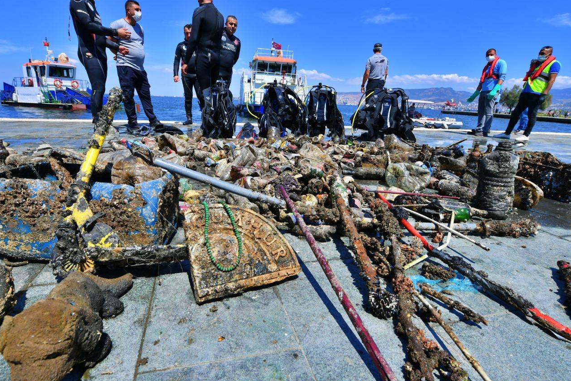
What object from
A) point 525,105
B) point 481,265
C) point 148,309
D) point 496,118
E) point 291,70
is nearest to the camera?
point 148,309

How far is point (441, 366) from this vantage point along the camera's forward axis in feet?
5.30

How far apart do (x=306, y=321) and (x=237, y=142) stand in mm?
4921

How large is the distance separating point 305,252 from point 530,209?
3495 mm

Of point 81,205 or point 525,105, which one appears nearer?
point 81,205

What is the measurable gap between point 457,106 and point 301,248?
292 ft

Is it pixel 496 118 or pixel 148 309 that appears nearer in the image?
pixel 148 309

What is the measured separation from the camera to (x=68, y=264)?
5.84ft

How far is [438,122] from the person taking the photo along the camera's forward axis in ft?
73.6

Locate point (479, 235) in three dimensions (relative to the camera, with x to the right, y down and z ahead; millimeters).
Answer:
(2013, 466, 3220)

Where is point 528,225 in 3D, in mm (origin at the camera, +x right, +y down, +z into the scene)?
(2525, 352, 3253)

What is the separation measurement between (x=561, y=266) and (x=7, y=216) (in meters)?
4.28

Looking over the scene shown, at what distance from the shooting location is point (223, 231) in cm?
217

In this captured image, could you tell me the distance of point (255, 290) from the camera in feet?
6.89

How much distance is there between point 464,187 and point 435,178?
584 mm

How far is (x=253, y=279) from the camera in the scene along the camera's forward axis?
204 cm

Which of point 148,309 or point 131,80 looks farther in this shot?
point 131,80

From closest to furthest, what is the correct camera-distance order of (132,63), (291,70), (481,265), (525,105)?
1. (481,265)
2. (132,63)
3. (525,105)
4. (291,70)

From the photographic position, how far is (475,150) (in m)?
5.92

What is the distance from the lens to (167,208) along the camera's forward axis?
236cm

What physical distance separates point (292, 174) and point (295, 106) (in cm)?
491

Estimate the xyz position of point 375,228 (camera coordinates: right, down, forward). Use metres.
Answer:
(0.86, 0.36, 2.90)

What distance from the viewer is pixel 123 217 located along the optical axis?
81.9 inches
